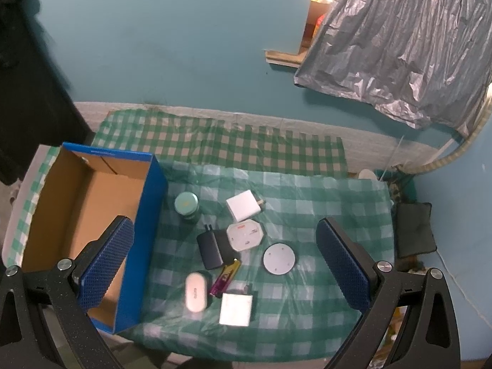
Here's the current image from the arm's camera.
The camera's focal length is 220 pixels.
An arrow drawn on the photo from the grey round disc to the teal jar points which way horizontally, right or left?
left
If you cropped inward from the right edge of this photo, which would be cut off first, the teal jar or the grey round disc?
the grey round disc
